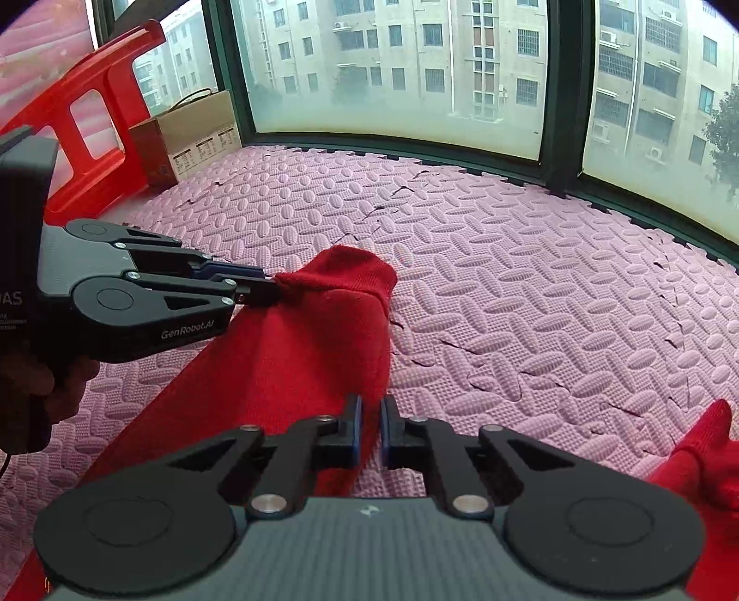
- Let me know the depth of pixel x=342, y=242.
- 30.4 cm
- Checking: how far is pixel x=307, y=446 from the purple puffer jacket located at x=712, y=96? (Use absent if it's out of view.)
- absent
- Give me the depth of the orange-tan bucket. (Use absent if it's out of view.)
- absent
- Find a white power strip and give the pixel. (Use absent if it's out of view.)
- absent
